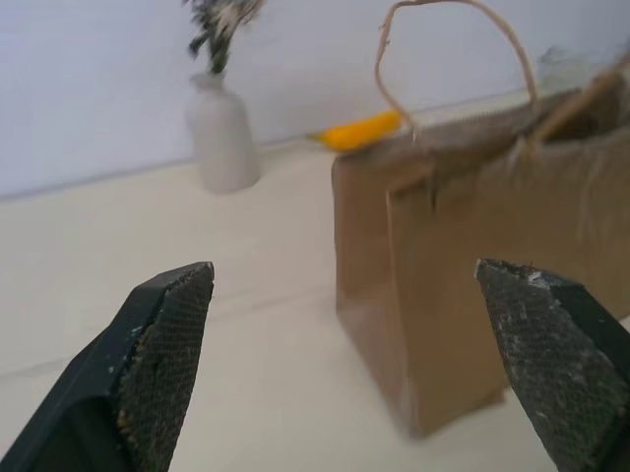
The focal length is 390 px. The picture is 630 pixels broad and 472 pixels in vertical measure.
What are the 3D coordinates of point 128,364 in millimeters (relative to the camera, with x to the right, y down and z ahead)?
(-29, 20, 61)

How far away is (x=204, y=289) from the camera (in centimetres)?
9.7

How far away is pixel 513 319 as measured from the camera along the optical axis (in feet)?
0.277

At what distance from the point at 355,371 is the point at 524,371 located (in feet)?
0.610

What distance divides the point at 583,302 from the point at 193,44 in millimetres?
461

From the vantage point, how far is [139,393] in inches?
2.47

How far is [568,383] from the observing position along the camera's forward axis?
6.7 cm

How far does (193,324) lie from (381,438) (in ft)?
0.552

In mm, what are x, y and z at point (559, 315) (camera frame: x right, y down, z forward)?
(44, 14, 70)

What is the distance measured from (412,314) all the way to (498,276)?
0.097 metres

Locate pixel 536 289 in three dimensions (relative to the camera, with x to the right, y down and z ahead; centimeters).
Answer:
(4.4, 1.0, 7.7)

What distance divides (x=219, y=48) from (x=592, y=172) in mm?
382

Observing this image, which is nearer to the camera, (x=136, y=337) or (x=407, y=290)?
(x=136, y=337)

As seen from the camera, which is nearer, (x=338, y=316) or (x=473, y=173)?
(x=473, y=173)

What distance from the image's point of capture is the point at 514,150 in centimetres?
17.2

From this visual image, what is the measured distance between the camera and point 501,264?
94 millimetres

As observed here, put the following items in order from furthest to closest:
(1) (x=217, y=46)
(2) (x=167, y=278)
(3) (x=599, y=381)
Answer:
(1) (x=217, y=46)
(2) (x=167, y=278)
(3) (x=599, y=381)

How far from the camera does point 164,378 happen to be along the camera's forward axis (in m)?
0.071

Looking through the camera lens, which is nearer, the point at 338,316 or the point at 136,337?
the point at 136,337

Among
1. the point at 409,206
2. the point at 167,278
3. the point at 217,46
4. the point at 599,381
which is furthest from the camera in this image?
the point at 217,46

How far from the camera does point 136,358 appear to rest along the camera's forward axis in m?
0.063

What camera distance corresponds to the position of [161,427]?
0.070m
